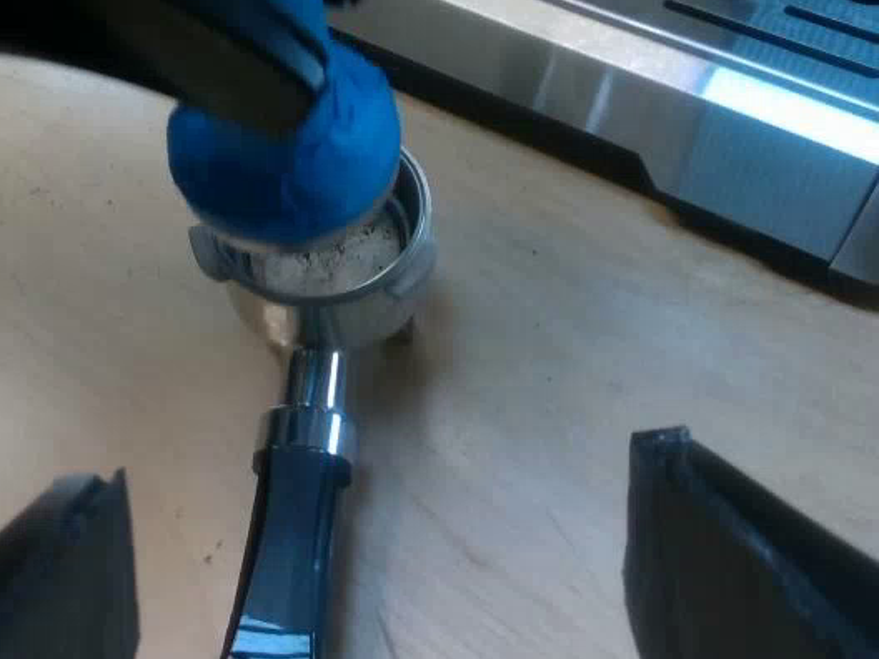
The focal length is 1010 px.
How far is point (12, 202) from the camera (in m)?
0.362
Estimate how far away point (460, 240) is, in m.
0.340
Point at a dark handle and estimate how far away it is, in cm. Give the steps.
Location: (273, 638)
Endpoints: (246, 560), (328, 572)
Span in the image = √((328 - 246)² + (572 - 560)²) = 83 px
True span ≈ 2.0 cm
Depth = focal length × true span / span in the image = 1010 × 2.0 / 83 = 24.3 cm
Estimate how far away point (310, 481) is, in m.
0.251
